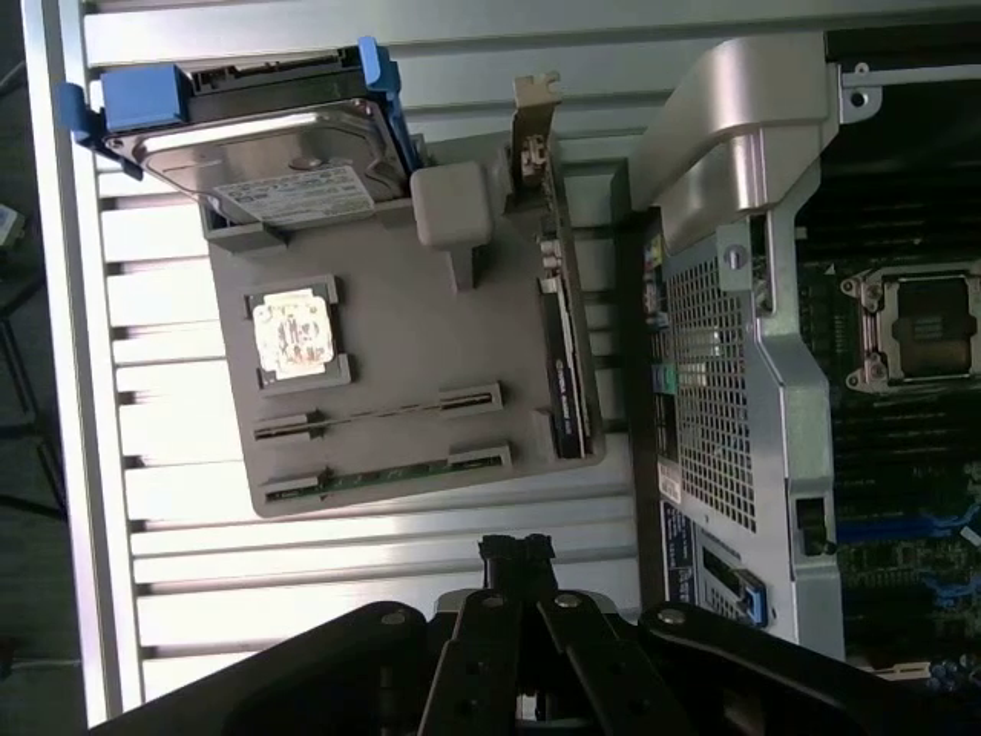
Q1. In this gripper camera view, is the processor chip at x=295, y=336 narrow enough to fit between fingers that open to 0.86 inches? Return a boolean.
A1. False

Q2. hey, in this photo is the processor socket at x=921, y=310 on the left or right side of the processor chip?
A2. Right

